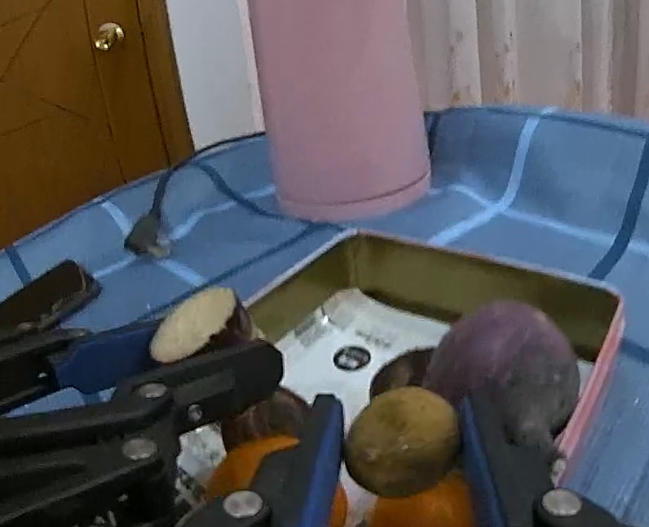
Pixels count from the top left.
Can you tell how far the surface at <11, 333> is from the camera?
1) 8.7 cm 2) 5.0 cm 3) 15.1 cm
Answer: 3
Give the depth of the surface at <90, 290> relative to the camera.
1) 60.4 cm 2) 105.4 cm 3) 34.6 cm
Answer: 3
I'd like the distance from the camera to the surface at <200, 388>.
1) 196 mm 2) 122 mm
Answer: 2
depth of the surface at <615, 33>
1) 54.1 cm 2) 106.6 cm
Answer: 2
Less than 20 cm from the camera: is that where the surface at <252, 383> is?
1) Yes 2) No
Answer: 1
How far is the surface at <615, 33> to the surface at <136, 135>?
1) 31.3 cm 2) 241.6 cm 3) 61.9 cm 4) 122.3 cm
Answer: 4
